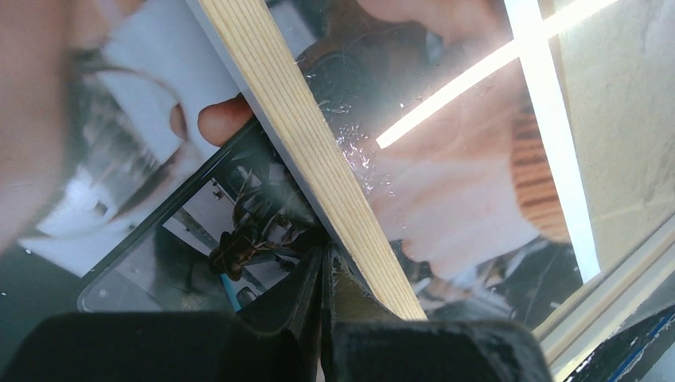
i need the depth for pixel (113, 247)
Around 0.116 m.
Length of the straight line joining pixel (396, 23) and pixel (563, 50)?
Around 0.107 m.
Given pixel (571, 143) and pixel (399, 56), return the one closer to the camera.
Pixel (399, 56).
Say how far pixel (113, 247) is from pixel (399, 56).
Around 0.128 m.
In this image, is pixel (156, 207) over 0.17 m away from the camera?
No.
Check whether the distance from the camera to pixel (527, 114) exceeds 0.07 m.
Yes.
